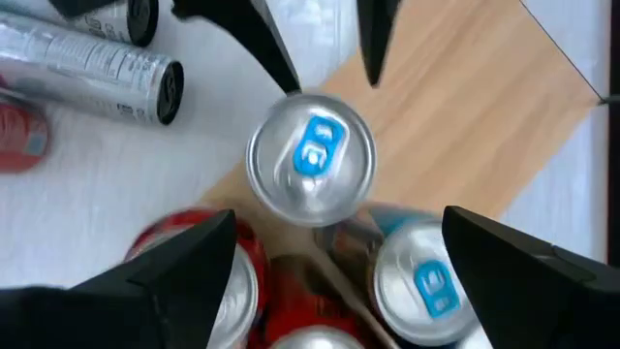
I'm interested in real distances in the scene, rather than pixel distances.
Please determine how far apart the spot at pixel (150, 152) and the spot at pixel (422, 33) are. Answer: 26.2 centimetres.
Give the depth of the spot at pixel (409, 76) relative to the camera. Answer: 26.9 centimetres.
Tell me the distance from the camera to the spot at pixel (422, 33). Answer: 27.2 centimetres.
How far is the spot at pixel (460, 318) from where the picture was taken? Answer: 13.3 centimetres.
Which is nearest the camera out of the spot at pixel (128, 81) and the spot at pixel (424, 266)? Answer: The spot at pixel (424, 266).
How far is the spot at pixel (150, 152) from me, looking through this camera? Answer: 27.9 centimetres.
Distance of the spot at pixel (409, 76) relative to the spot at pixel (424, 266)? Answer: 18.7 centimetres.
